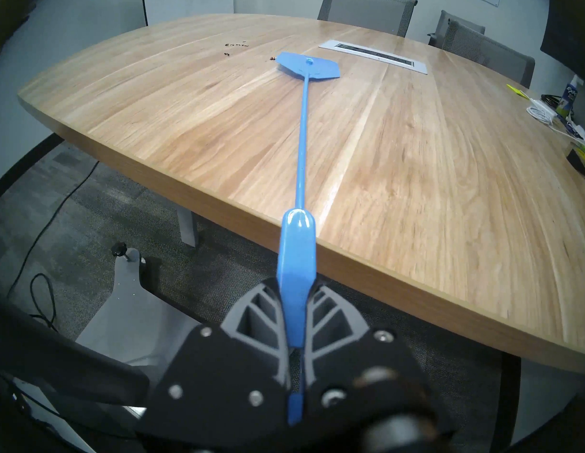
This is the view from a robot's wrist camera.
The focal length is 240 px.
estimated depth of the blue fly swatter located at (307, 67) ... 0.339 m.
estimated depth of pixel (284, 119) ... 0.239 m.
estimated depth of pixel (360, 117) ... 0.258 m.
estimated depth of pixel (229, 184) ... 0.173 m.
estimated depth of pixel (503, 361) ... 0.750 m.
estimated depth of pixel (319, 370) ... 0.062 m.
